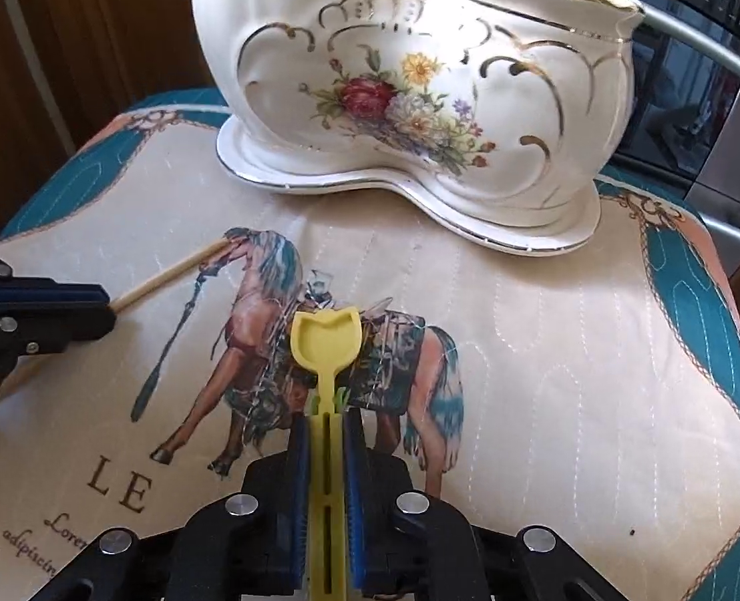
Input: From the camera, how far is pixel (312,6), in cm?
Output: About 10.2 centimeters.
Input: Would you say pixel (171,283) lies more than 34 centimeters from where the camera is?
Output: no
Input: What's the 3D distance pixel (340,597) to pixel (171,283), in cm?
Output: Just about 13.6 centimeters.
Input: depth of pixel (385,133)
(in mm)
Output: The depth is 146 millimeters.
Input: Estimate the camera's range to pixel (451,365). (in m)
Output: 0.141 meters or so.
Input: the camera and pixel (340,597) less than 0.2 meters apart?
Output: yes
